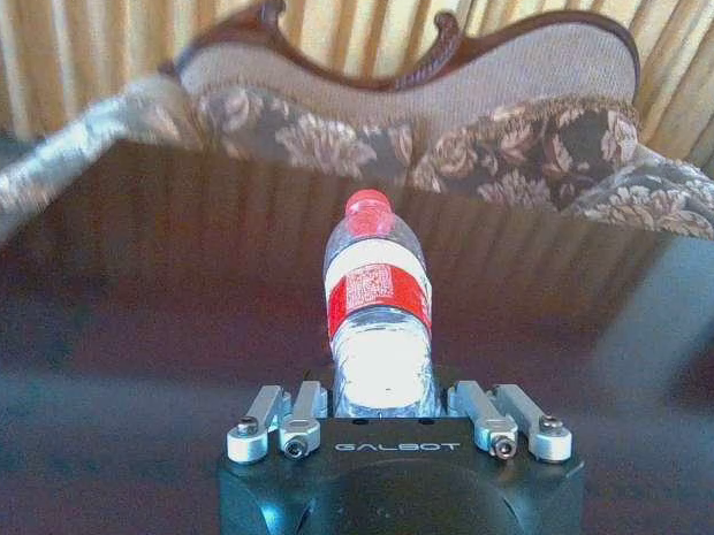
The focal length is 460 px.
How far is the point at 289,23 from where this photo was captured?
1933 millimetres

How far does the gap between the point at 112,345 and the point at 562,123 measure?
59.48 inches

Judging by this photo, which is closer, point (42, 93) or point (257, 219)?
point (257, 219)

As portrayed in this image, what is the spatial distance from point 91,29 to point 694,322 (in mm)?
2268

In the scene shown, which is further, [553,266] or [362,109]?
[362,109]

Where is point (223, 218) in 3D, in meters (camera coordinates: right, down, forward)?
(-0.113, -0.042, 0.388)

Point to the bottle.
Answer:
(378,304)

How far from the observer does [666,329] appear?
403 mm

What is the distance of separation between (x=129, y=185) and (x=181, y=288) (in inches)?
5.91

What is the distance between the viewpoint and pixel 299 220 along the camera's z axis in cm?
41.5

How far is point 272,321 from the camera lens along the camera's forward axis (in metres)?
0.298

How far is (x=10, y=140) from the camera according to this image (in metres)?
2.049

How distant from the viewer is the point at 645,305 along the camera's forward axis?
43.1 centimetres

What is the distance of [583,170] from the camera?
1.490m

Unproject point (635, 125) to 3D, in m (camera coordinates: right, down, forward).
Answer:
(0.915, -0.467, 1.479)

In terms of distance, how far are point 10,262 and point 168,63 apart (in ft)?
4.625

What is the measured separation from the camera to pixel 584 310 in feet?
1.315

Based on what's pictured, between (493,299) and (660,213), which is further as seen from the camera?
(660,213)
